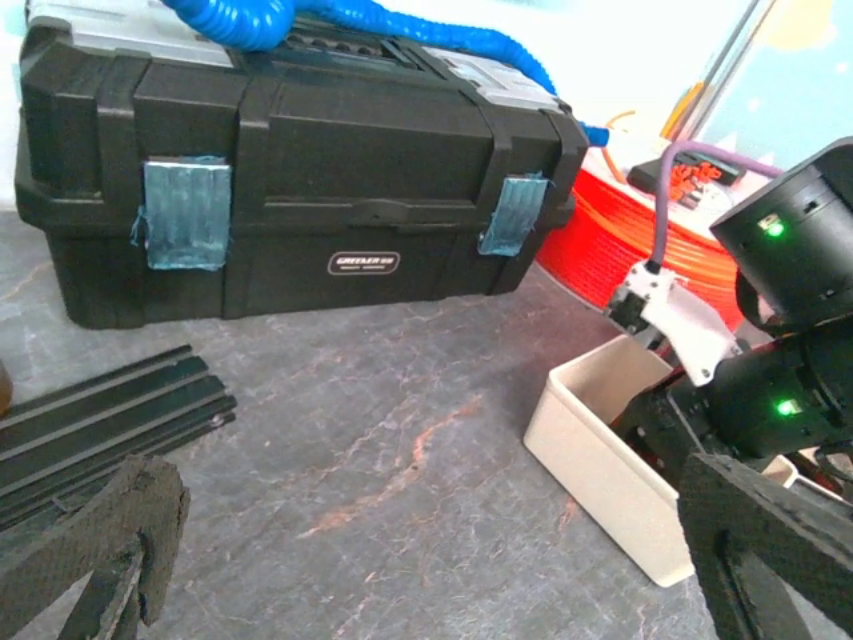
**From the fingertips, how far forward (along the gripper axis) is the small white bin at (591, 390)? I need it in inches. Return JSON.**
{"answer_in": 10.7}

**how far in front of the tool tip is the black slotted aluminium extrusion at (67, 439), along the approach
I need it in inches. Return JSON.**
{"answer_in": 5.8}

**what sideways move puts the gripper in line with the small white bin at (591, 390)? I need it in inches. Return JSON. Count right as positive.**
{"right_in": 4.6}

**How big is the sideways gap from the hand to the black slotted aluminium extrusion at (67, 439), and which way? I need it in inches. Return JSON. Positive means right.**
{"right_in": -7.8}

